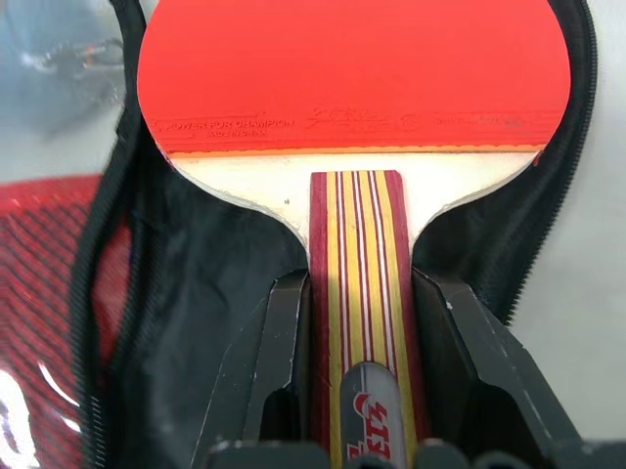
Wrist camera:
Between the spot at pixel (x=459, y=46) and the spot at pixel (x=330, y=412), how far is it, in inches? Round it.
4 inches
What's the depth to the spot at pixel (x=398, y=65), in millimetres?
118 millimetres
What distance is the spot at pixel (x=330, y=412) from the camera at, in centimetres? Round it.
7 centimetres
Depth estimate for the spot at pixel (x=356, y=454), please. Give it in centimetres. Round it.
7 centimetres
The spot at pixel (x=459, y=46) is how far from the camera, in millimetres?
118 millimetres
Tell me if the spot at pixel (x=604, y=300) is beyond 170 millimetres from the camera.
nope
